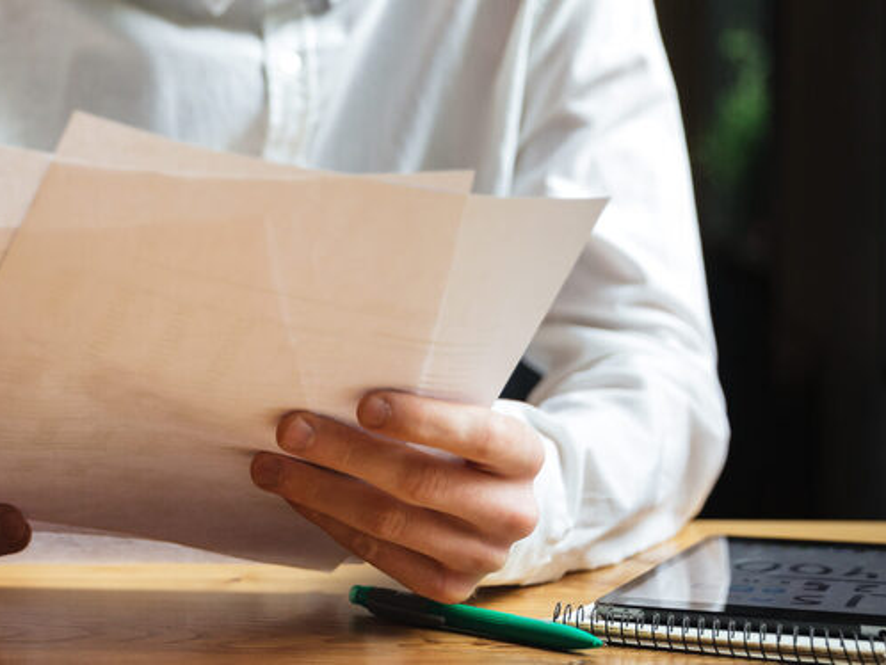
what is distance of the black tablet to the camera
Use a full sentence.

The distance between the camera and the black tablet comes out to 1.102 m.

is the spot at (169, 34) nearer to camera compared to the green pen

nope

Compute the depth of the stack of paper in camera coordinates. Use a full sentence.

Relative to the camera, the stack of paper sits at a depth of 0.962 m.

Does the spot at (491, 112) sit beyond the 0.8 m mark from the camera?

yep

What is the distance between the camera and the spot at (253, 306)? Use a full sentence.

The scene depth at the spot at (253, 306) is 0.955 m.

